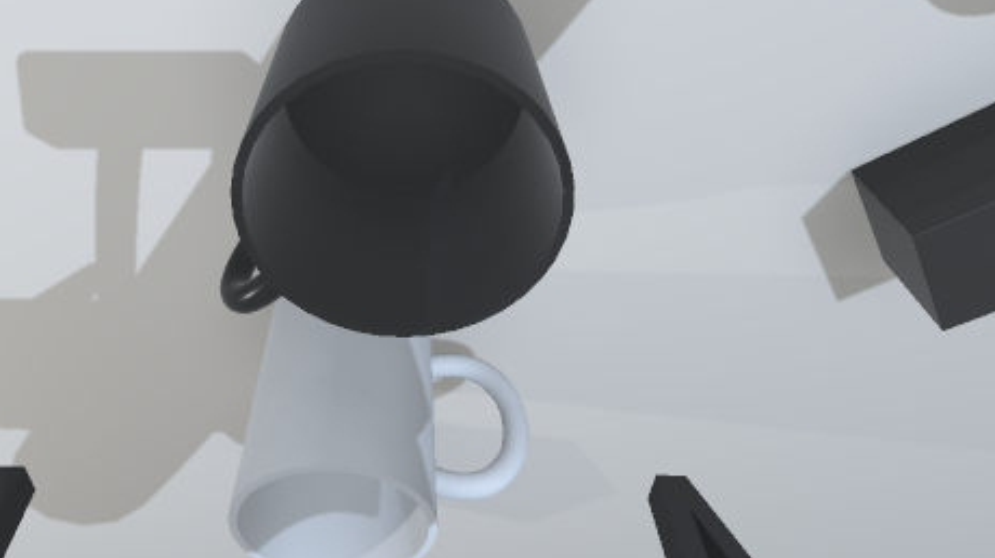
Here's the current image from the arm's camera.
L/R of the block at [987, 202] w.r.t. gripper:
Right
L/R of the spot at [476, 169] w.r.t. gripper:
Right
L/R of the spot at [409, 522] w.r.t. gripper:
Right
gripper proximity winner the mug at [355, 429] vs the mug at [399, 156]:
The mug at [355, 429]
remaining stroke from fingertips to the block at [987, 202]:
12.4 cm
